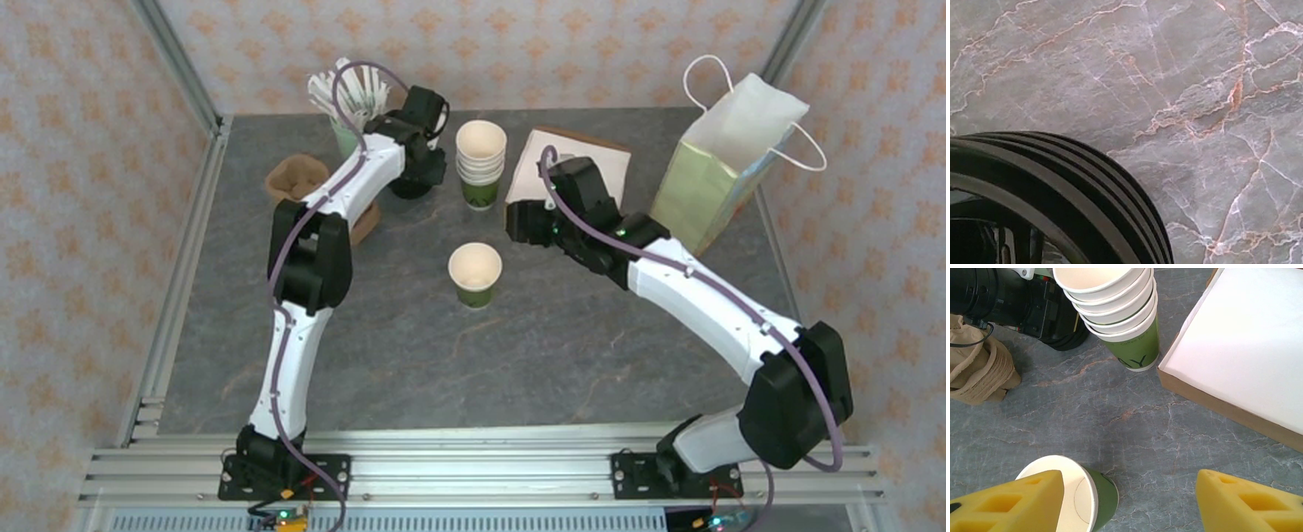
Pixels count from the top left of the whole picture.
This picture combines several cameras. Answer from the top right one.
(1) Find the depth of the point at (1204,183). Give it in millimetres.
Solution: around 152 mm
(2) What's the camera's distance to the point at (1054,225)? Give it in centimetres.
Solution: around 7.2 cm
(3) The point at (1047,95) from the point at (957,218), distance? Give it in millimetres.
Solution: around 74 mm
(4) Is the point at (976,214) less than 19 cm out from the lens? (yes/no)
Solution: yes
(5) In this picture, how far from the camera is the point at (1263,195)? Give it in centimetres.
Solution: around 15.0 cm
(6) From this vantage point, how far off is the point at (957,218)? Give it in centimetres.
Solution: around 9.4 cm
